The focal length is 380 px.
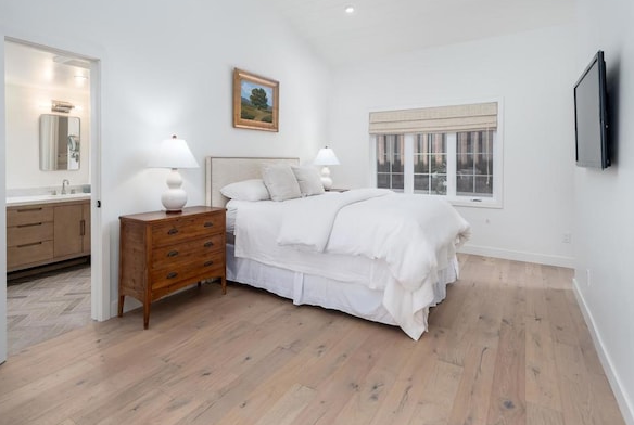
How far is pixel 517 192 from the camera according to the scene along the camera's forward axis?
4673 mm

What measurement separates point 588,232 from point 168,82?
356 centimetres

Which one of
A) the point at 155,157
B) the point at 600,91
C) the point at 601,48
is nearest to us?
the point at 600,91

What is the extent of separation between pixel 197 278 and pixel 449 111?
3.76 meters

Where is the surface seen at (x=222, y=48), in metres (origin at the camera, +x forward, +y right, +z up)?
(3.92, -0.97, 1.68)

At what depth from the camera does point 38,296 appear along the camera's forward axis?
11.1 ft

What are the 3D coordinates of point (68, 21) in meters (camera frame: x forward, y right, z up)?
(2.57, -1.68, 1.29)

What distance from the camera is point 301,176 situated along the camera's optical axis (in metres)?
4.36

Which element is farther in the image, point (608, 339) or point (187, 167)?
point (187, 167)

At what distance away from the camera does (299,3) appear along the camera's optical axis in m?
4.53

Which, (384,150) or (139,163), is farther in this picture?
(384,150)

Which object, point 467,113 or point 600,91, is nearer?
point 600,91

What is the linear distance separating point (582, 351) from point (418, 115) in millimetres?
3553

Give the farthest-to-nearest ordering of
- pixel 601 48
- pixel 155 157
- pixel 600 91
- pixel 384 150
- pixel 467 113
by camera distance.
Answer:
pixel 384 150, pixel 467 113, pixel 155 157, pixel 601 48, pixel 600 91

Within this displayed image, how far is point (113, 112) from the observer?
2.89 metres

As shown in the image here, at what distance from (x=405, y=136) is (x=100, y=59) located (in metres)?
3.96

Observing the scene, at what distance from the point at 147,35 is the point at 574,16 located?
14.0 ft

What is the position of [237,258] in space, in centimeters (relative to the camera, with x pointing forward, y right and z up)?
(367, -77, -44)

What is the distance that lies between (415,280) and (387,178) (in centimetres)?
342

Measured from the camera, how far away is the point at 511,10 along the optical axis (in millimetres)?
4205

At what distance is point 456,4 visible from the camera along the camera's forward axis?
425 centimetres

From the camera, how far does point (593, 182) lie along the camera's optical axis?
269 cm

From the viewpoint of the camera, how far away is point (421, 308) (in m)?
2.57
